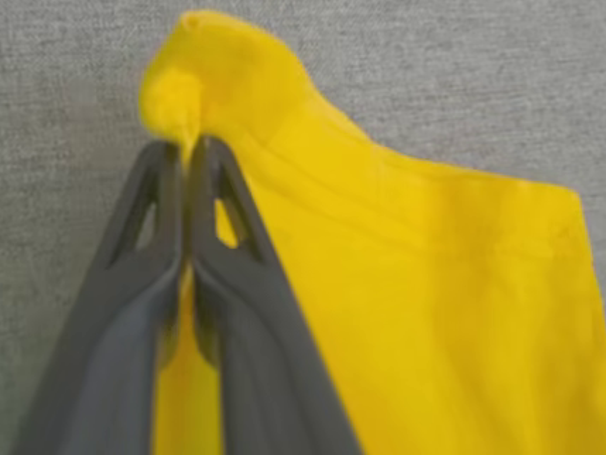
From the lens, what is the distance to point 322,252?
0.15 m

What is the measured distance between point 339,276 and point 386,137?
3.2 cm

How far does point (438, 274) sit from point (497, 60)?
0.180 ft

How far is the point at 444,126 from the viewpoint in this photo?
165mm

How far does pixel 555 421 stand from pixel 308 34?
101 millimetres

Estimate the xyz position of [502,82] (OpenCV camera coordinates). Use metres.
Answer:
(0.047, -0.035, 0.174)

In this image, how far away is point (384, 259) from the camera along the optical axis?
0.16 meters

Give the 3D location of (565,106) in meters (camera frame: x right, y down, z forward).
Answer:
(0.064, -0.031, 0.182)

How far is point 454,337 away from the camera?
16.3cm

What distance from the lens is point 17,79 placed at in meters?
0.12

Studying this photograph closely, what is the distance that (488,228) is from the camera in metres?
0.17

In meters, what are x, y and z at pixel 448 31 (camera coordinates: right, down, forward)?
(0.035, -0.047, 0.169)

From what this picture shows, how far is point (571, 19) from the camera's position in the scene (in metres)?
0.19

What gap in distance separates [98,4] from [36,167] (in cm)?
3.6

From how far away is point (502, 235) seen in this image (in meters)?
0.17

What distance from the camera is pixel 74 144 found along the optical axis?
4.96 inches
